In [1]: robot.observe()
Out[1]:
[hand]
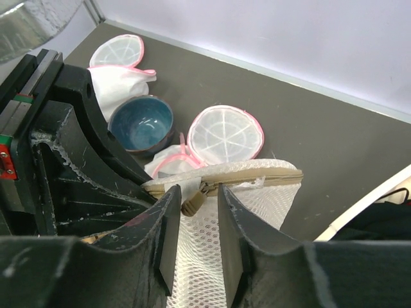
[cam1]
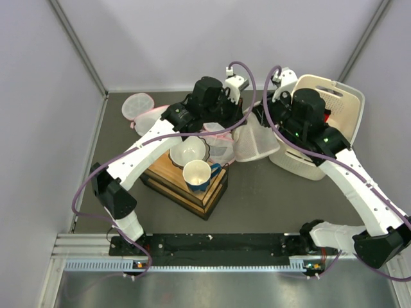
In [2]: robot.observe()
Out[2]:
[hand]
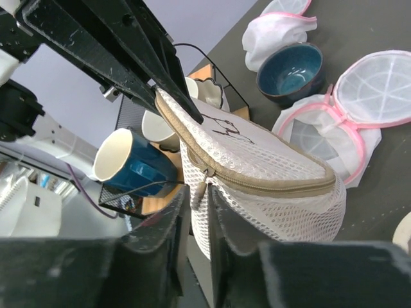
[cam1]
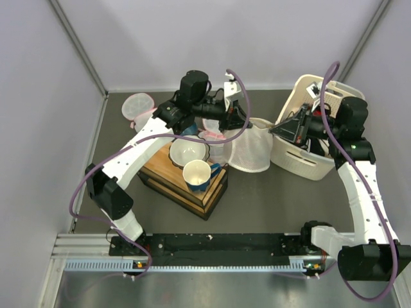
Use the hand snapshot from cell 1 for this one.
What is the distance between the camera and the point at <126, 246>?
about 67 millimetres
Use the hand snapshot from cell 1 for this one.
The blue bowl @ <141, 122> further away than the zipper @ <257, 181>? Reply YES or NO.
YES
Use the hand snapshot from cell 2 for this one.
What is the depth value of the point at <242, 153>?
about 154 millimetres
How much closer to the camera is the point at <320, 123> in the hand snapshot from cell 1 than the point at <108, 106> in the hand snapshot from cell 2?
319 millimetres
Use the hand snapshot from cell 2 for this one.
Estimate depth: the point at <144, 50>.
about 166 millimetres
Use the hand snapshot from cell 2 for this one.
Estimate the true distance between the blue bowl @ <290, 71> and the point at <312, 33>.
about 134 millimetres
